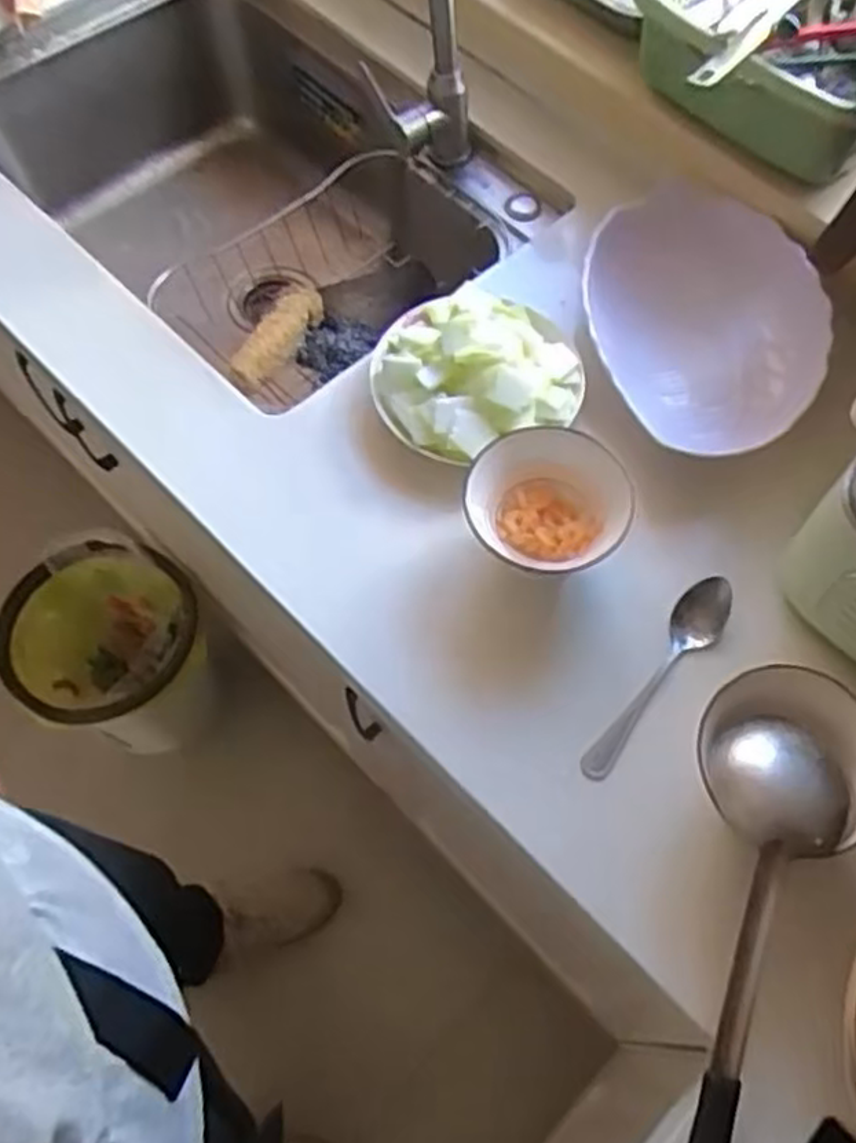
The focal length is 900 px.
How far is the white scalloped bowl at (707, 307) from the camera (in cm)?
77.3
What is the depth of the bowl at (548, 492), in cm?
68.2
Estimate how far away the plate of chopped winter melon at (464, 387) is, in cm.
73.2
